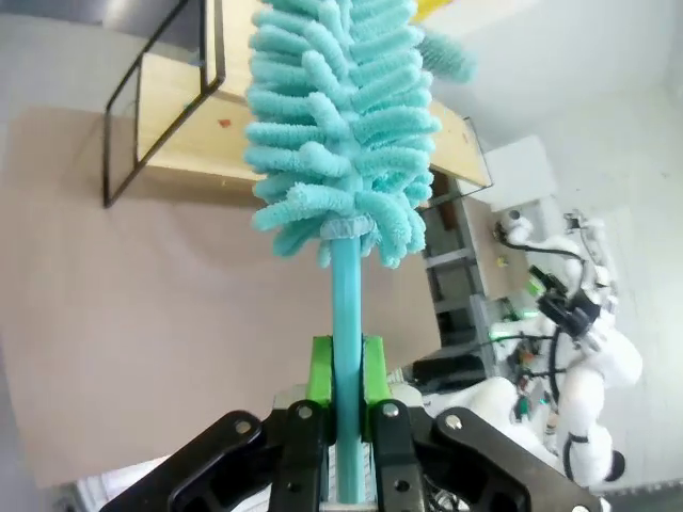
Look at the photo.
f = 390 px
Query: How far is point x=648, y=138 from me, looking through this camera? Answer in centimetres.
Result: I'd say 246.9 cm.
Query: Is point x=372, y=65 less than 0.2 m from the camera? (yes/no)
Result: yes
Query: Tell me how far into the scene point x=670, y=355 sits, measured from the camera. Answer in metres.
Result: Point x=670, y=355 sits about 2.451 m away.
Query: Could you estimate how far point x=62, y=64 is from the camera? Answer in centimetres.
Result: 116.4 cm.
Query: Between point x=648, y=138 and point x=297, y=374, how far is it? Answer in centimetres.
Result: Around 344.7 cm.
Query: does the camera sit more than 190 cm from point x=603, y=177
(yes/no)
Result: yes
